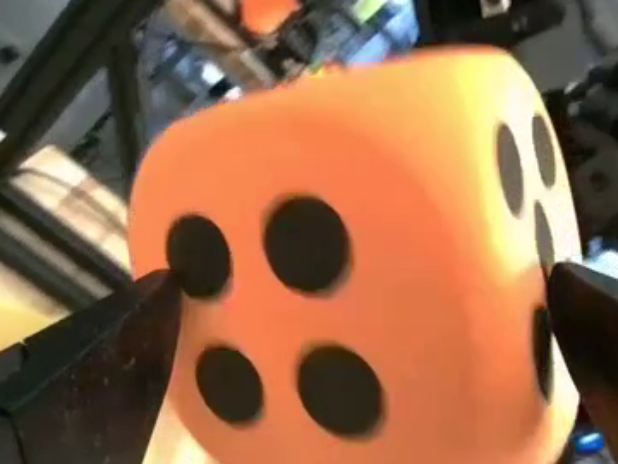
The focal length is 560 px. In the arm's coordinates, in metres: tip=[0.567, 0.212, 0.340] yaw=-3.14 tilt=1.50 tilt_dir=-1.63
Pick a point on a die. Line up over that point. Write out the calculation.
Die: at (354, 275)
Spot straight below the gripper: (347, 325)
Gap right in the picture ≈ -0.008 m
Gap up in the picture ≈ -0.001 m
Picture right, in the arm's axes = (cos(yaw), sin(yaw)) = (cos(-3.14), sin(-3.14)) = (-1.000, -0.002)
Picture up, in the arm's axes = (-sin(yaw), cos(yaw)) = (0.002, -1.000)
Move = gap right × picture right + gap up × picture up = -0.008 × (-1.000, -0.002) + (-0.001) × (0.002, -1.000) = (0.008, 0.001) m
Target = tip + move = (0.567, 0.212) + (0.008, 0.001) = (0.575, 0.213) m
Distance to move = √(0.008² + 0.001²) = 0.008 m
Lined up before moving (within 0.02 m)? 0.008 < 0.02, so yes
